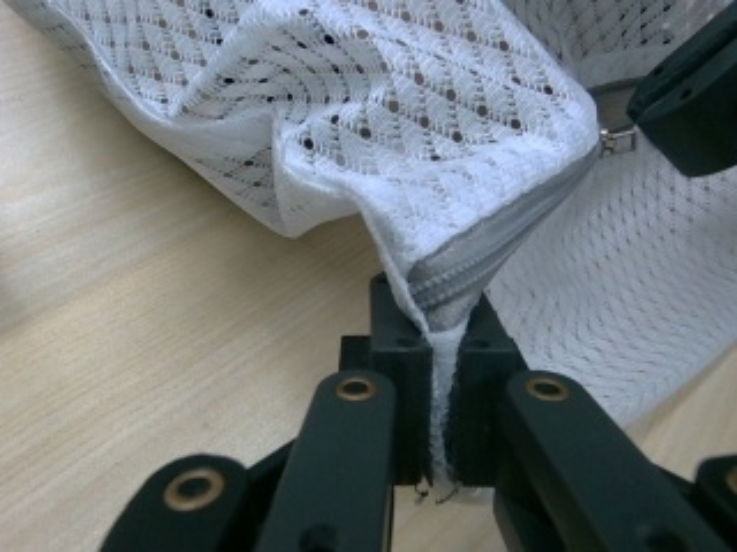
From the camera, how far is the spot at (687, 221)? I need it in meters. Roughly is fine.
Estimated at 0.18 meters.
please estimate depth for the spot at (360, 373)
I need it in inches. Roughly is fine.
It's 3 inches away.
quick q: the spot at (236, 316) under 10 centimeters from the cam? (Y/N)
N
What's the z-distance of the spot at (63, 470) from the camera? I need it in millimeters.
Roughly 123 millimeters.
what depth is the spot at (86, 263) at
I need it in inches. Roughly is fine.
The spot at (86, 263) sits about 6 inches away.
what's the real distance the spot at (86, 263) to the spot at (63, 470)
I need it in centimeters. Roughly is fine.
Close to 6 centimeters.
